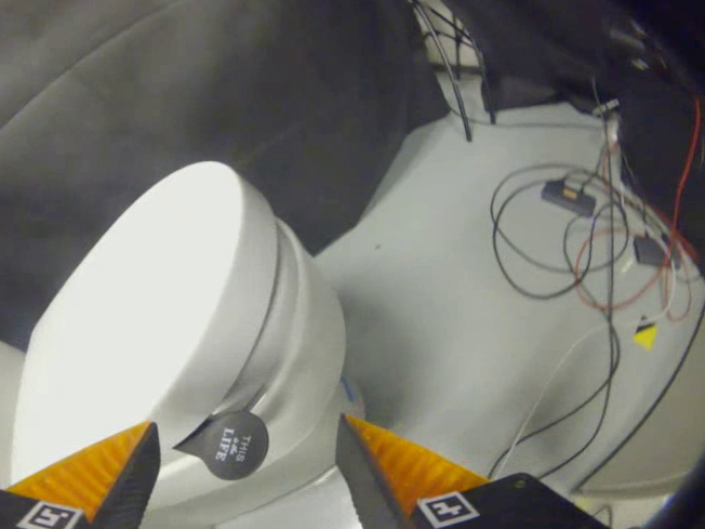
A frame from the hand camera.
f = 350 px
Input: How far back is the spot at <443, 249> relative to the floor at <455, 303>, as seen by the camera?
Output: 7.1cm
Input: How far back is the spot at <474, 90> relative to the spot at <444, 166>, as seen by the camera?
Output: 15.8cm
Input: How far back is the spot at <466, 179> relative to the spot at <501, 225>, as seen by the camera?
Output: 10.1cm
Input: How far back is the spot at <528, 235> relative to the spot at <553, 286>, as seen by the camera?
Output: 6.8cm
